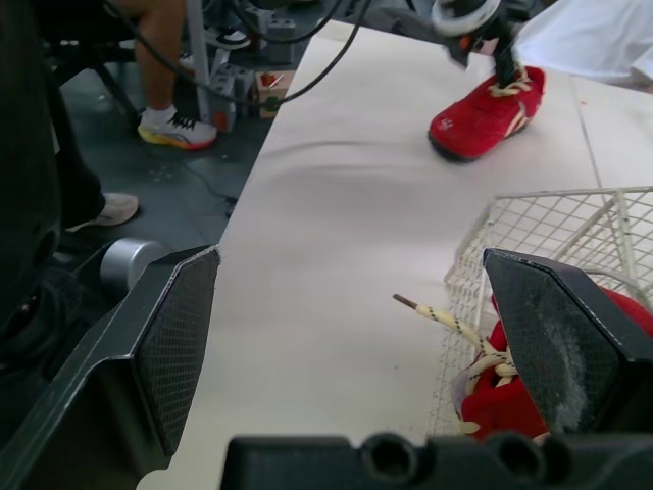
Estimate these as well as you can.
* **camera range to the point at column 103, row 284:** 39.8 centimetres.
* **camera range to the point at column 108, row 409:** 5.9 centimetres.
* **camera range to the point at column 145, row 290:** 7.0 centimetres.
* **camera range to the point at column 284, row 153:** 41.9 centimetres.
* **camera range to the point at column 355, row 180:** 40.6 centimetres.
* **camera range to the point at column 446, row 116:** 43.4 centimetres.
